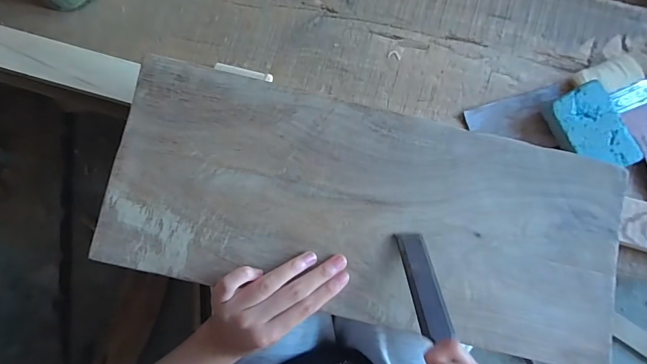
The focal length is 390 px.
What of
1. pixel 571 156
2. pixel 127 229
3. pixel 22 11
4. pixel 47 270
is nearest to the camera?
pixel 127 229

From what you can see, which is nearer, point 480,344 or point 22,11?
point 480,344

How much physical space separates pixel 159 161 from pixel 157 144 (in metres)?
0.016

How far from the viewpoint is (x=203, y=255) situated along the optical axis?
0.337 meters

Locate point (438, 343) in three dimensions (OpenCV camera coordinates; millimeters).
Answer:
(83, 120, 294)

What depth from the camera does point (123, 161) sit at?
1.121 feet

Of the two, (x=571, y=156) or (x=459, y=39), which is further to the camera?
(x=459, y=39)

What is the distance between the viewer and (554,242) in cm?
38.9

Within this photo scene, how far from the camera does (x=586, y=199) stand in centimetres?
40.1

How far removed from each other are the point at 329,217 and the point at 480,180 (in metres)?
0.149

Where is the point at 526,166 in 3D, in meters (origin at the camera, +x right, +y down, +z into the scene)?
(0.193, -0.014, 0.400)

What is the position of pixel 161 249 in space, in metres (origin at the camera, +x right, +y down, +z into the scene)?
(-0.143, 0.059, 0.331)

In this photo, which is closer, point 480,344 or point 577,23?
point 480,344

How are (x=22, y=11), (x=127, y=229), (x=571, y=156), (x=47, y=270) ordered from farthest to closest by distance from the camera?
(x=47, y=270), (x=22, y=11), (x=571, y=156), (x=127, y=229)

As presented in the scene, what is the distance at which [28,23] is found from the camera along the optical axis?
1.556ft

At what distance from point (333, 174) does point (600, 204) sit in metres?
0.259

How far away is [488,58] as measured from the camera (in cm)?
50.7

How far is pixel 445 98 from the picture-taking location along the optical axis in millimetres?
496

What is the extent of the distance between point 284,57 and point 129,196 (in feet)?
0.855

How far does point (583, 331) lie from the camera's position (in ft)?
1.230

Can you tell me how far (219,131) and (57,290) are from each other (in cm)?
61.4

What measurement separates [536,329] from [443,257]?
0.103m

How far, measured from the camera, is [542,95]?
49.8 centimetres
